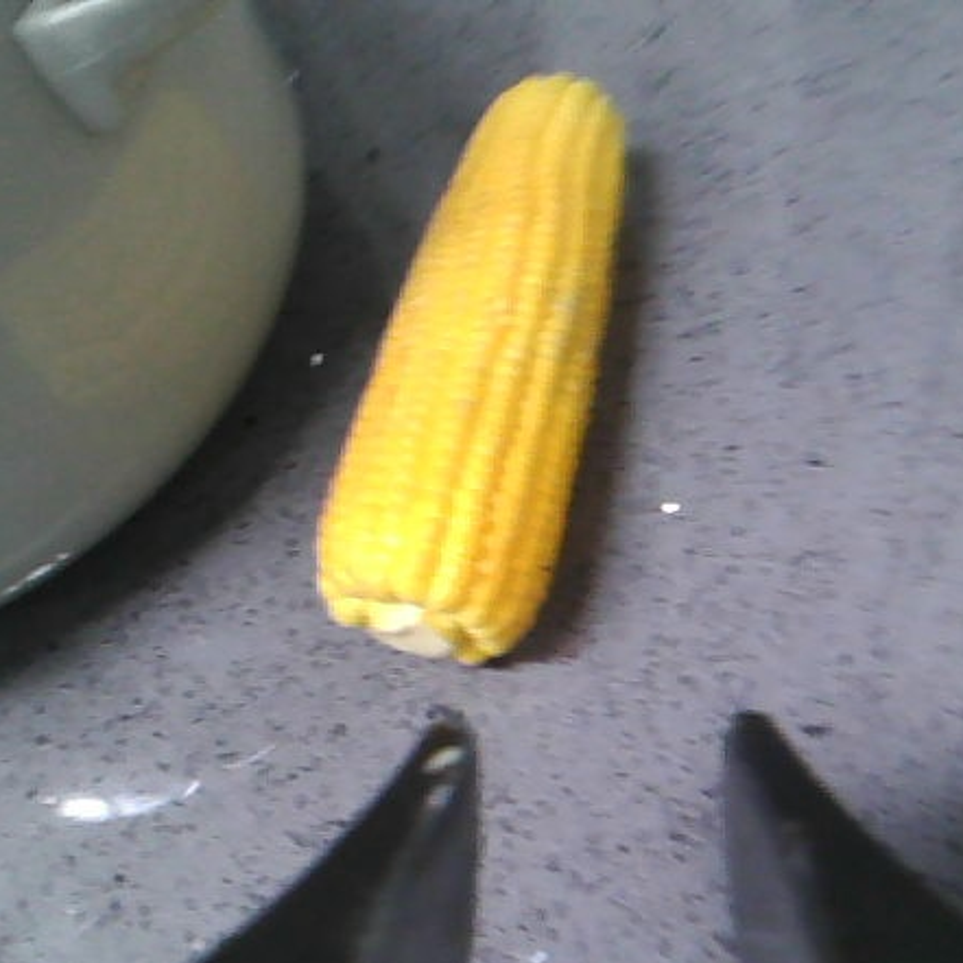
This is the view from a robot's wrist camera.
Determine how far the end effector tips are from the corn located at [442, 525].
a. 10.5 cm b. 17.9 cm
a
